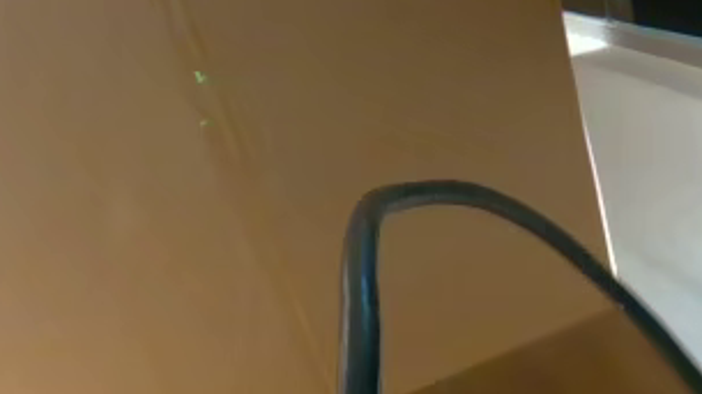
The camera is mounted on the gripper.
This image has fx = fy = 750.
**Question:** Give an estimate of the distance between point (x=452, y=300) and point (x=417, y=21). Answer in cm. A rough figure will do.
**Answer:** 35 cm

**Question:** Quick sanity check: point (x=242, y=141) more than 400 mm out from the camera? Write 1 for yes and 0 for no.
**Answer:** 1

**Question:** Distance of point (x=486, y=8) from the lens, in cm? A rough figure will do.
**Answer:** 85 cm

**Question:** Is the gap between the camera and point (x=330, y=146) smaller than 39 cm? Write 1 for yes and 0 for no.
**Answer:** 0

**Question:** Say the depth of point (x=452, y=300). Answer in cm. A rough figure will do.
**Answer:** 96 cm

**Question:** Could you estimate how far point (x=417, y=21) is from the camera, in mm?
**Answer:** 837 mm

